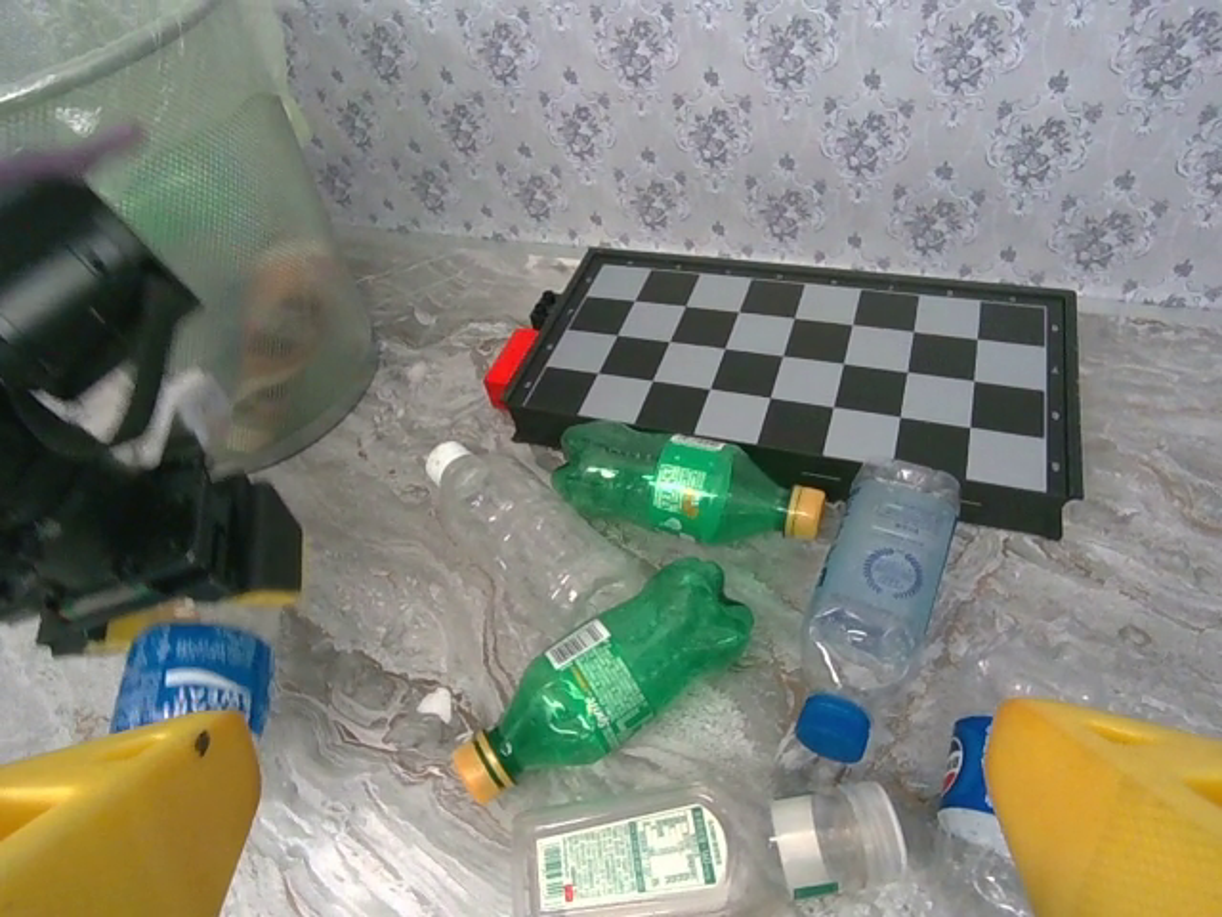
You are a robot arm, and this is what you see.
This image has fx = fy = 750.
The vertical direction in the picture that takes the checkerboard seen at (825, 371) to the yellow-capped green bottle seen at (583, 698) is down.
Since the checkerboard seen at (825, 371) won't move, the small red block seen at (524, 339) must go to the right in the image to meet it.
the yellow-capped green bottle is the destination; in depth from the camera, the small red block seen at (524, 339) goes closer
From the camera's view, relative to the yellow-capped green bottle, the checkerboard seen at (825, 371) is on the right.
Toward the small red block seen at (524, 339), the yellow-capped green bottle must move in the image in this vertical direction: up.
